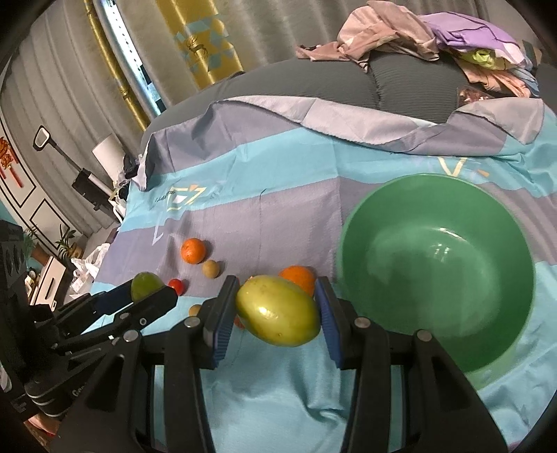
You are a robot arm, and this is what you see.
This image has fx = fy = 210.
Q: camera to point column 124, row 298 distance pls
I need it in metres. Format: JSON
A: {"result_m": 0.142}
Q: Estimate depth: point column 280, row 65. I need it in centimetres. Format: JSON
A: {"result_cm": 45.9}
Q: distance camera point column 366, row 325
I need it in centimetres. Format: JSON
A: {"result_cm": 7.2}
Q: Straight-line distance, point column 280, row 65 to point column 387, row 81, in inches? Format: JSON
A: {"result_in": 11.2}
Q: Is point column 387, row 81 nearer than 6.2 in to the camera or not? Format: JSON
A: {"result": false}
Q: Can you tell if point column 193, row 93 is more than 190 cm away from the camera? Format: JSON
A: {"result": false}
